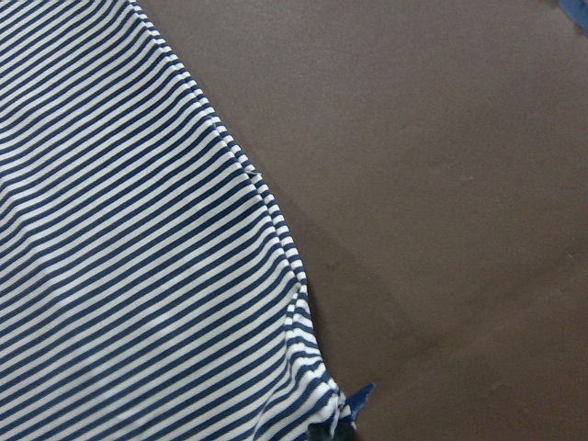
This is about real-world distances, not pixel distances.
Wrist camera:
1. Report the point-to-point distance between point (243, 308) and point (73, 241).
It's about 10 cm.
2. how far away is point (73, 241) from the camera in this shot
Estimated at 22 cm.
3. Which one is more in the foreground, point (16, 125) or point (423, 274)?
Point (423, 274), by the look of it.
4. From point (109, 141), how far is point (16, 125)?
Best guess: 6 cm.
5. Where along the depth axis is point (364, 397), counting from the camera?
About 19 cm from the camera.
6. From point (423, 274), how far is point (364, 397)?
About 6 cm, straight-line.
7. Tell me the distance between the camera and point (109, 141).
Close to 22 cm.
